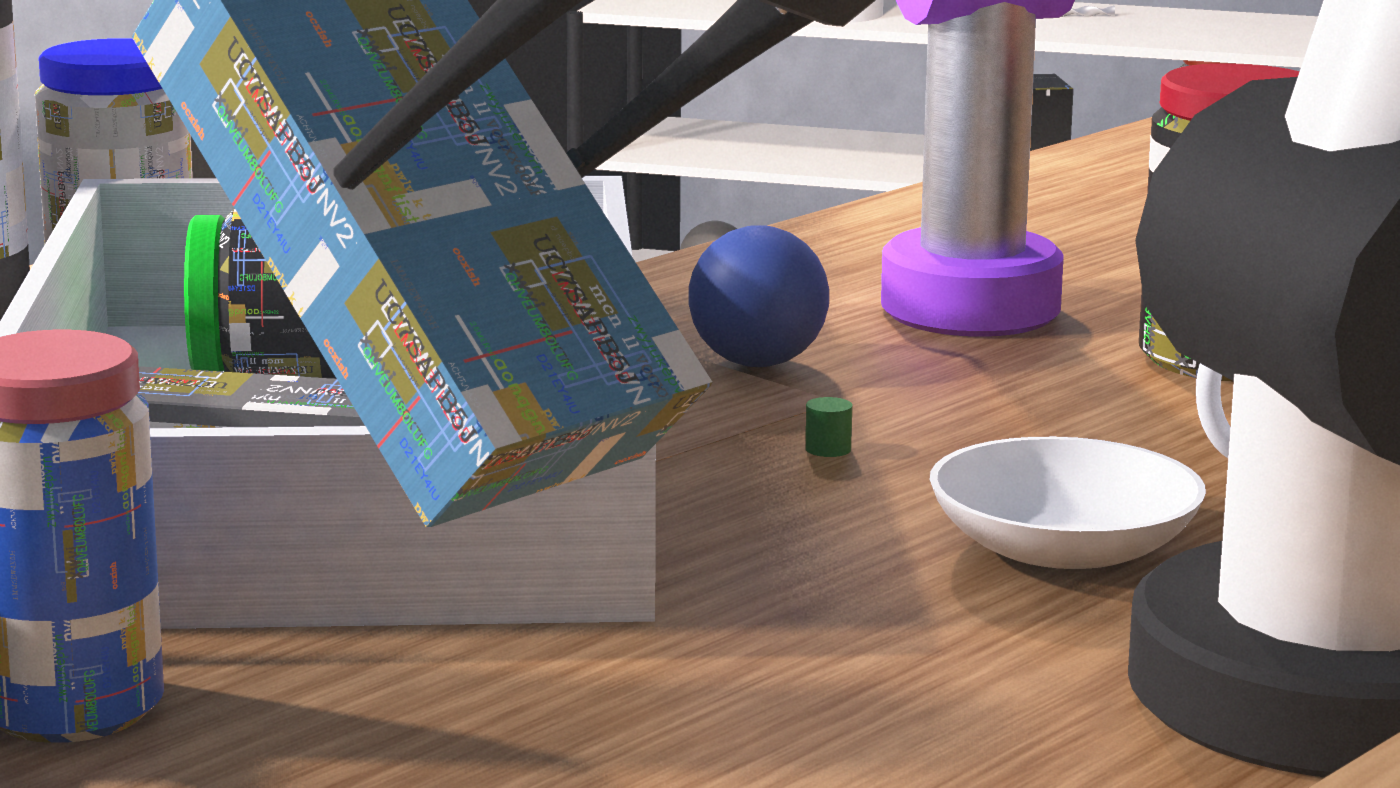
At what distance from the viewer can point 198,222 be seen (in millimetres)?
1303

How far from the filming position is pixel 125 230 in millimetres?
1398

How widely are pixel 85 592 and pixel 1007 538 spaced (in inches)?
13.99

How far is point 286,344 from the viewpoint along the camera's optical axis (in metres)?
1.290

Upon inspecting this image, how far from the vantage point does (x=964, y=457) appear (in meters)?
1.178

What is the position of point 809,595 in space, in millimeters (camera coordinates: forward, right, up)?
(1104, 42, -77)

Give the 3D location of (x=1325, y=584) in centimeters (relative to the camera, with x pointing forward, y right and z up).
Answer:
(96.5, 20.9, -6.4)

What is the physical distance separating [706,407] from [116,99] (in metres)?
0.338

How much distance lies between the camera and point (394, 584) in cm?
106.6

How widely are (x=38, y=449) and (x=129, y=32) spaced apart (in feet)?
9.744

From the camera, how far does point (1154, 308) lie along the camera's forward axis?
1005 mm

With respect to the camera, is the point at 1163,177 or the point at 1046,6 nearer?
the point at 1163,177

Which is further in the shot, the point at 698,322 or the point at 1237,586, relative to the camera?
the point at 698,322

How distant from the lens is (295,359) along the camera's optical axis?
4.250 ft

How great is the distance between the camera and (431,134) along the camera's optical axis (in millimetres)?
821

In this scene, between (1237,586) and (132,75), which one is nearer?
(1237,586)

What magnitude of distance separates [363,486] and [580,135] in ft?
5.178
